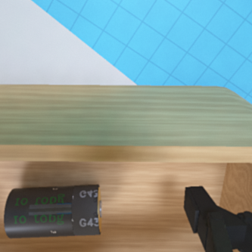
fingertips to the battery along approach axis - 0.014m
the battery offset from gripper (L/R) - left: 0.024m
